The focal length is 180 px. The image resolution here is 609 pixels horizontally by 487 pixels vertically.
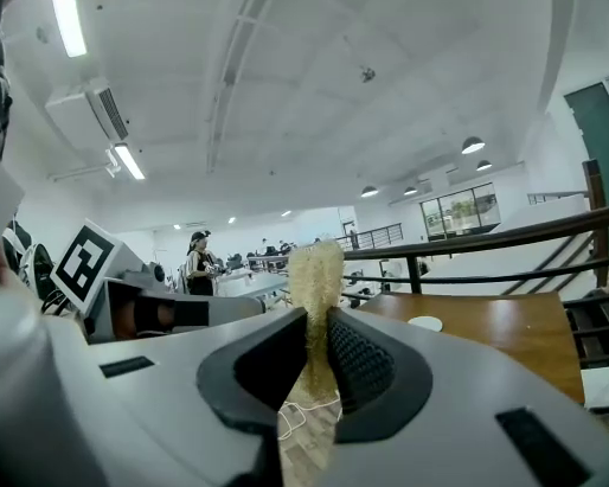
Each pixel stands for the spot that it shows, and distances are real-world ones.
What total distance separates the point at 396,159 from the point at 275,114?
4273 millimetres

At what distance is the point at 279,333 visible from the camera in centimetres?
8.8

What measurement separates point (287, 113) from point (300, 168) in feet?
7.525

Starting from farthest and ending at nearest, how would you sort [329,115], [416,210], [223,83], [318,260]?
[416,210]
[329,115]
[223,83]
[318,260]

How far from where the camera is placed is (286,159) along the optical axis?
15.542 feet

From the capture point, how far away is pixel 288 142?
397.7cm

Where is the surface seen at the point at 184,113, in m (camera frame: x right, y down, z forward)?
(-2.094, -2.138, 2.243)

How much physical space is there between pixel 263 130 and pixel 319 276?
4.213 meters

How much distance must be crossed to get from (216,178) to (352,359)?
17.734 feet

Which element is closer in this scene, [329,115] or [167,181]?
[329,115]

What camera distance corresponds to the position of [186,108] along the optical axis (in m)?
2.162

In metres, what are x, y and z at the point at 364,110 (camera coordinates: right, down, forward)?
(1.276, -2.834, 3.086)

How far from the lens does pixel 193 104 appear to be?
84.06 inches

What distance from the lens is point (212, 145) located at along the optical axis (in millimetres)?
3256

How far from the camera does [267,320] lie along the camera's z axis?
9.6 centimetres

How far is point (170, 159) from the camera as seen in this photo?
3.295m

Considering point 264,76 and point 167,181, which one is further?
point 167,181
